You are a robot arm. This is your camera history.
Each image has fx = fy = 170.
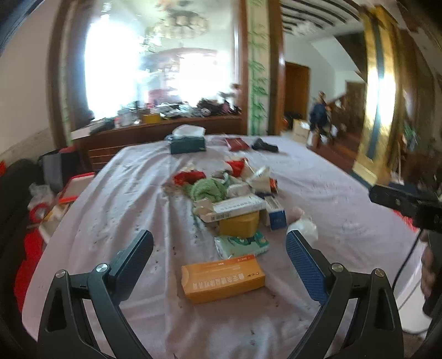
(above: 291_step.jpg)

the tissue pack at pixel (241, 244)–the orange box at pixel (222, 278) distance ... 8 centimeters
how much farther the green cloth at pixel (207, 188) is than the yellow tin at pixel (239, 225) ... 6 centimeters
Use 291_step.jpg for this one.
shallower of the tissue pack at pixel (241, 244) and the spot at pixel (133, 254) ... the spot at pixel (133, 254)
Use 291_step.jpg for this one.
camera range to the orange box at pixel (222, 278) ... 19 centimeters
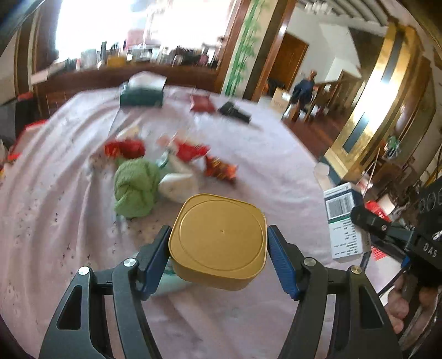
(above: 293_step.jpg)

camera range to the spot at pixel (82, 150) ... 28 centimeters
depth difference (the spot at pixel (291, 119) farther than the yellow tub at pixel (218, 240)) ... 280 centimeters
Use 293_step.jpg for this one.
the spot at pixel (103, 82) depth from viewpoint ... 59 centimeters
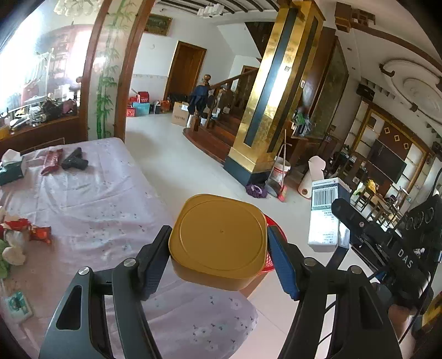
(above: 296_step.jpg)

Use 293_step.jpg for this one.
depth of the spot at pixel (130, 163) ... 22 centimeters
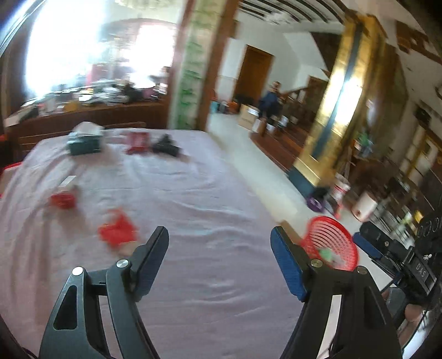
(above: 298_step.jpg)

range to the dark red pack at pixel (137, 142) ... 58 centimeters
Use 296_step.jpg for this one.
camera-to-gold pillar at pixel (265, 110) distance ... 172 centimeters
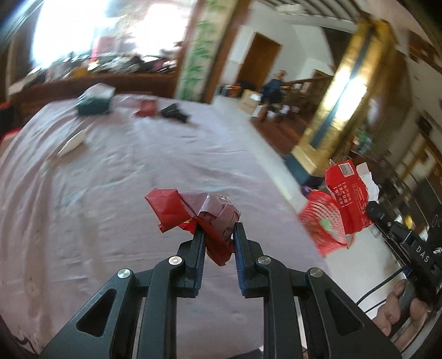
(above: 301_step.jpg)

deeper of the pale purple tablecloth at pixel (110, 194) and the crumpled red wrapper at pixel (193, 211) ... the pale purple tablecloth
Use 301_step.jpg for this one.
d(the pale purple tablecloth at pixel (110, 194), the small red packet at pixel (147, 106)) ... 43 centimeters
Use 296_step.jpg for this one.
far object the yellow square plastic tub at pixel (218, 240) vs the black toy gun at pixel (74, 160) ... the black toy gun
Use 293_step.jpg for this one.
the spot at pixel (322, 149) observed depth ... 221 centimeters
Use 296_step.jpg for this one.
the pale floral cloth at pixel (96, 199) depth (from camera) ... 38 centimeters
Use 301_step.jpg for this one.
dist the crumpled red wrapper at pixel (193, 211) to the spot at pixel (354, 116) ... 211 centimeters
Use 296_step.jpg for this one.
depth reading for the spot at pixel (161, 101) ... 393 centimeters
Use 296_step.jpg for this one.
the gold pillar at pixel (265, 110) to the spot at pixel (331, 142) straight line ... 160 centimeters
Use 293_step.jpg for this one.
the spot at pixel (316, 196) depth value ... 37 centimeters
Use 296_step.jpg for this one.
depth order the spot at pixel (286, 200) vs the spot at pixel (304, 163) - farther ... the spot at pixel (304, 163)
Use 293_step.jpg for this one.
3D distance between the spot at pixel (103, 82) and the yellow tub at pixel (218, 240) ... 94 centimeters
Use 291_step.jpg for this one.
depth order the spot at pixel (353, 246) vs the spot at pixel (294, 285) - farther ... the spot at pixel (353, 246)
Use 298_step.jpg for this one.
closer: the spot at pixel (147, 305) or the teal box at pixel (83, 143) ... the spot at pixel (147, 305)
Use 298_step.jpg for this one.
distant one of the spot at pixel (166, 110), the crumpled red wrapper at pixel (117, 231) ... the spot at pixel (166, 110)
